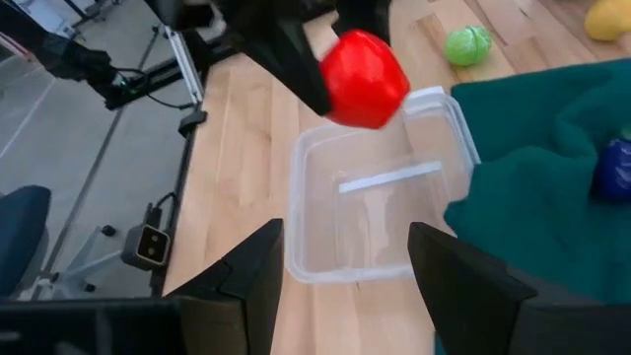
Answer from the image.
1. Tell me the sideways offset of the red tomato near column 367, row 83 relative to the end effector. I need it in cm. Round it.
2 centimetres to the right
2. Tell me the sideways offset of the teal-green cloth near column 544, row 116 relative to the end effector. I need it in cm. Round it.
22 centimetres to the right
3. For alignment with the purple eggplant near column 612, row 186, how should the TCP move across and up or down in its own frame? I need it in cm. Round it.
22 centimetres to the right, 3 centimetres down
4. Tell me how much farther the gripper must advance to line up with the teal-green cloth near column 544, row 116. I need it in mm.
228 millimetres
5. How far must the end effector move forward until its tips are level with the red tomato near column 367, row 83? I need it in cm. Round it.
10 centimetres
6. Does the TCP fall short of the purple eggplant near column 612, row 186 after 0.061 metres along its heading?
yes
